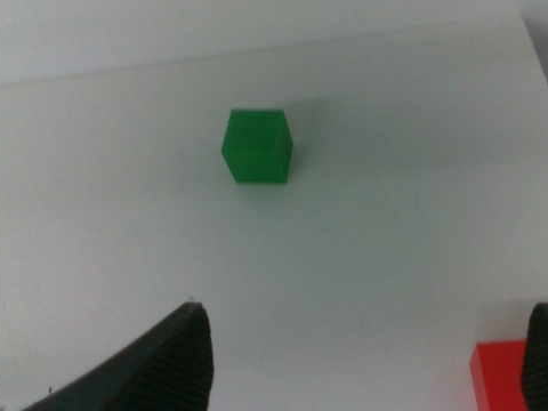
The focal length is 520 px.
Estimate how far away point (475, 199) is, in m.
0.469
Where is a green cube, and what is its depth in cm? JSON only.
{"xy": [257, 145], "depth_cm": 46.5}
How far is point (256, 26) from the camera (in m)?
0.586
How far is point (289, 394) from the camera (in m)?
0.393
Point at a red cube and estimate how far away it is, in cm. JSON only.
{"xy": [502, 373], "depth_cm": 33.4}
